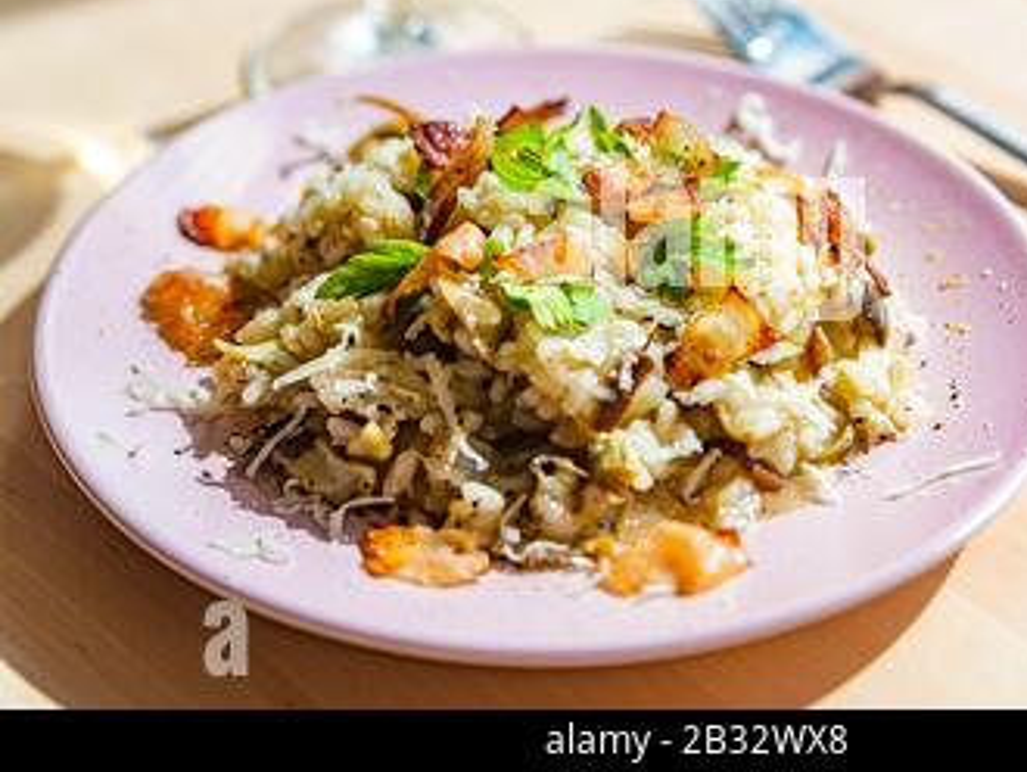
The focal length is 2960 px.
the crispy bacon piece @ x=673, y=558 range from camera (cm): 60.2
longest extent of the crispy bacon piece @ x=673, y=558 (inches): 1.1
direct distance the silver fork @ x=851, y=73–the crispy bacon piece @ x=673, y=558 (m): 0.248
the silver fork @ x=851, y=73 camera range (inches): 32.2
